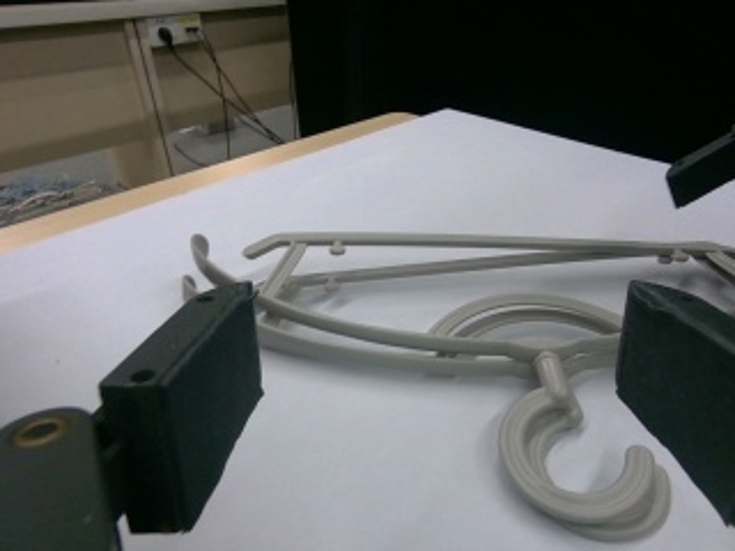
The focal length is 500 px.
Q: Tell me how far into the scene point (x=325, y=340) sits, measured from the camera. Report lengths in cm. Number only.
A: 30
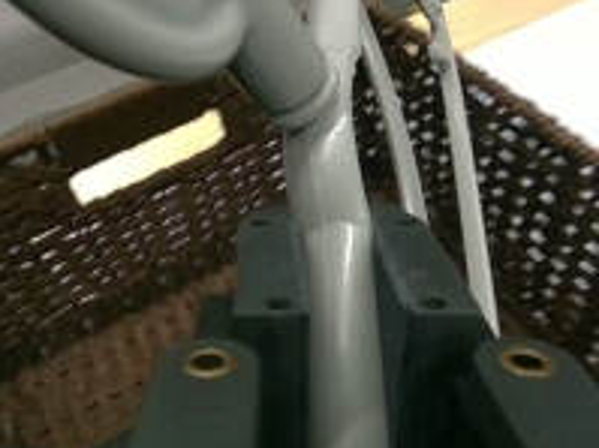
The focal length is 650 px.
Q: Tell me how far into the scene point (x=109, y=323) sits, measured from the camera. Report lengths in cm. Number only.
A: 34
